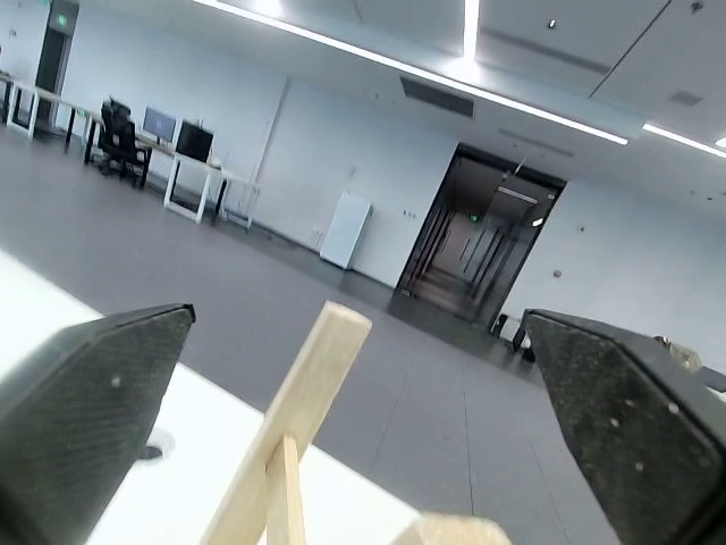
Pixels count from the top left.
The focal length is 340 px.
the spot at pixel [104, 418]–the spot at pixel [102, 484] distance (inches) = 0.5
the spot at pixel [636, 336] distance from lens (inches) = 2.6
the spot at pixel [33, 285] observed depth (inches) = 21.0
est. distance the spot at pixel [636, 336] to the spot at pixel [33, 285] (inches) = 28.8
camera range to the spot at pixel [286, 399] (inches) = 6.1
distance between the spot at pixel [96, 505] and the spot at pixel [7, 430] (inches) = 1.1
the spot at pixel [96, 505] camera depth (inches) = 2.4
